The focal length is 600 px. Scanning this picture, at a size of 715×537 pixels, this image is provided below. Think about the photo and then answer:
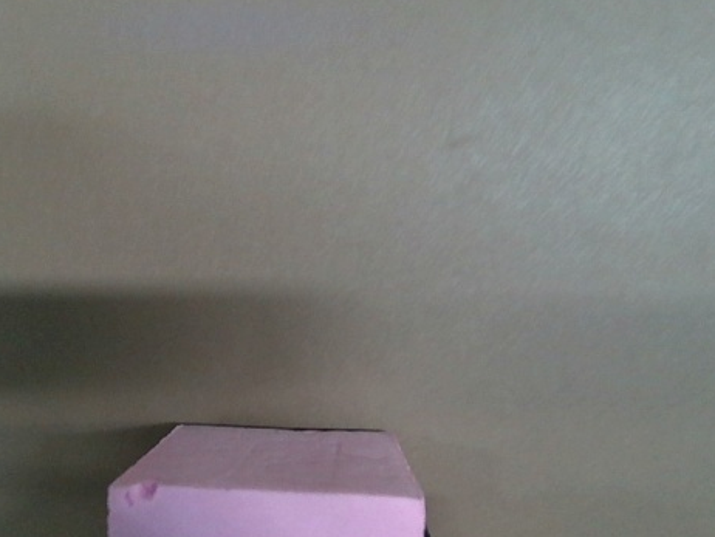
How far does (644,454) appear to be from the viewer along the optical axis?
0.18m

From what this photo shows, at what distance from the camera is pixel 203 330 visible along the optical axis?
17.0 centimetres

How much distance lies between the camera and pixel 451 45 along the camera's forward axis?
0.17 metres

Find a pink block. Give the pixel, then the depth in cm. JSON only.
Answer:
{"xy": [270, 514], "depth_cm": 11.1}

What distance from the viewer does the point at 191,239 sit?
169 mm

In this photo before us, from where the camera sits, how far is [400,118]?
0.561 ft

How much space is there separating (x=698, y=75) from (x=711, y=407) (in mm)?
94

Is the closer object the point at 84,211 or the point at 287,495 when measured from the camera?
the point at 287,495

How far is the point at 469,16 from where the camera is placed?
17.1cm

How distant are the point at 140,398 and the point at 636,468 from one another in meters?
0.15

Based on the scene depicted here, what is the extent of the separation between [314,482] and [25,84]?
0.451 ft

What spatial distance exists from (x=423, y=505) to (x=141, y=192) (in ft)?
0.38

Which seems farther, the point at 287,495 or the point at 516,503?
the point at 516,503

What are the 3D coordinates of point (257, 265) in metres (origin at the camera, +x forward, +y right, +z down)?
(0.170, -0.029, -0.001)

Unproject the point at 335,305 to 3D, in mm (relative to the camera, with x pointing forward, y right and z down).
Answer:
(171, -7, 11)

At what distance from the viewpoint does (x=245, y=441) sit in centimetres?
15.2

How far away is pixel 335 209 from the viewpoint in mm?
171
